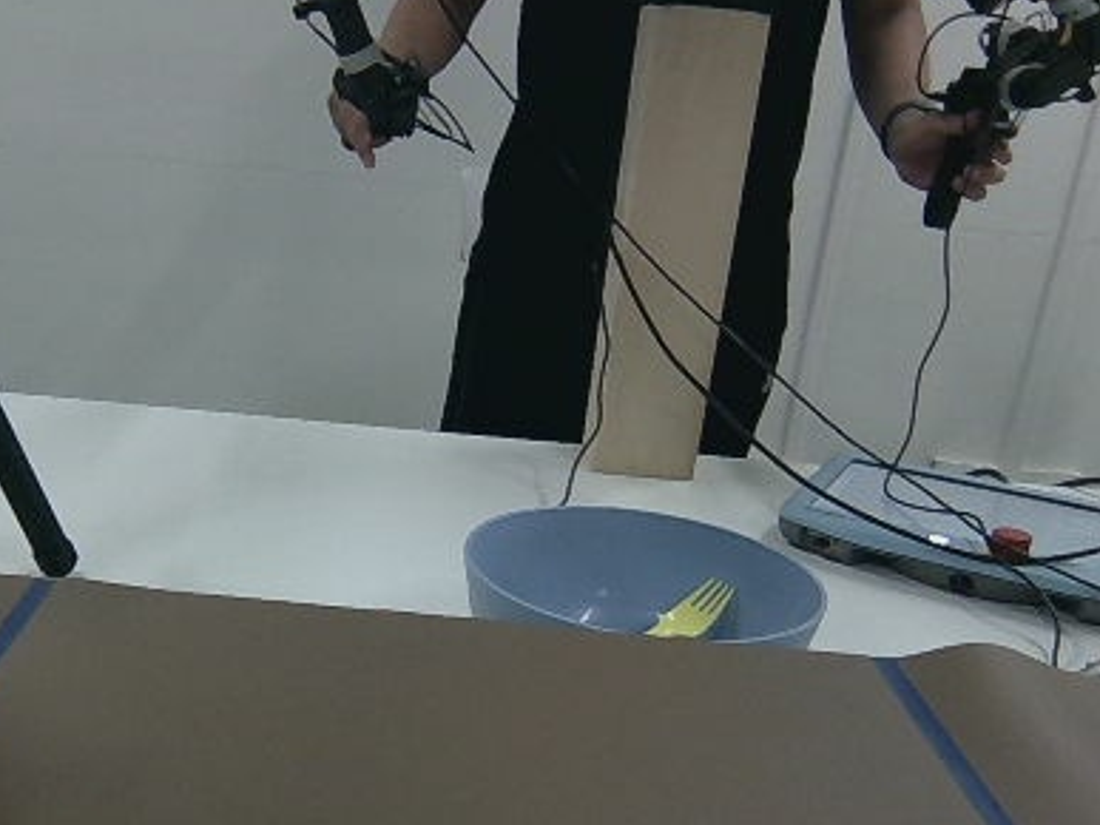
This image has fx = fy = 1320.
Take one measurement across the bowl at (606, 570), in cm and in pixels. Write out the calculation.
True span ≈ 19.6 cm
Edges: (464, 555), (823, 589)
Span in pixels = √((823 - 464)² + (589 - 555)²) = 361 px
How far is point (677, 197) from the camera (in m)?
1.106
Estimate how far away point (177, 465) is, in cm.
112.2
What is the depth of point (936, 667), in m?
0.605
